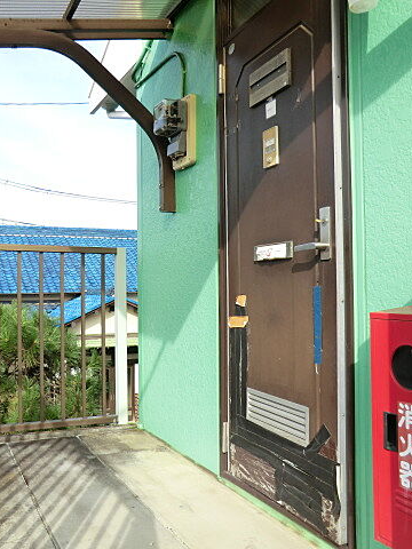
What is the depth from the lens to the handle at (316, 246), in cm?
171.3
